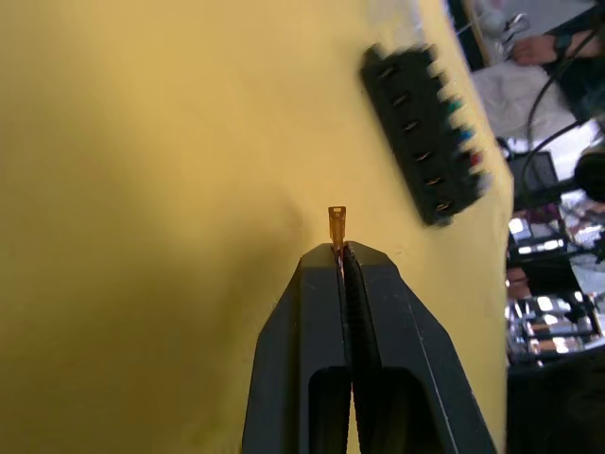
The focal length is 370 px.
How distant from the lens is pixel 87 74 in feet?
0.274

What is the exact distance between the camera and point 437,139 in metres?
0.198

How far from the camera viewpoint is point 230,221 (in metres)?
0.101

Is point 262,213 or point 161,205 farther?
point 262,213

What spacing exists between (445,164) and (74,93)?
0.573ft

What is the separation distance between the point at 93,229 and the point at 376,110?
175 mm

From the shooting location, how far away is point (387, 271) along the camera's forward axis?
0.249 ft

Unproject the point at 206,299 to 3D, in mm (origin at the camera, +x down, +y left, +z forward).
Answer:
(18, 22, 88)

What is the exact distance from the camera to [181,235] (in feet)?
0.291

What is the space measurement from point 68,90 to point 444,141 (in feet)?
0.566

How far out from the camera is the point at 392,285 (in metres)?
0.072

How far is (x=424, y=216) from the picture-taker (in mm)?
216

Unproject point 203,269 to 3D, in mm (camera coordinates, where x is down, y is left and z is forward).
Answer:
(11, 24, 90)

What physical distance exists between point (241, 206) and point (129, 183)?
3.1 centimetres

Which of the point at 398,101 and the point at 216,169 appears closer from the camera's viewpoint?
the point at 216,169

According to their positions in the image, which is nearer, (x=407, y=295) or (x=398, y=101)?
(x=407, y=295)

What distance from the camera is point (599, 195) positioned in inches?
16.28

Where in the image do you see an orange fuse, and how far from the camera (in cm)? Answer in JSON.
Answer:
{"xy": [337, 223], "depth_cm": 9.8}
